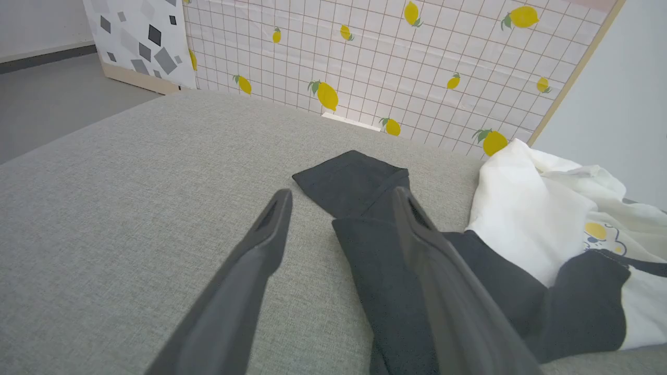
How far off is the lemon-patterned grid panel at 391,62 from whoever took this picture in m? 0.766
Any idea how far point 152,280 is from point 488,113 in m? 0.870
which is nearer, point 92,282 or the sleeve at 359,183 point 92,282
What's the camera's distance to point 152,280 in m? 0.175
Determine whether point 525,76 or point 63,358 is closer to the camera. point 63,358
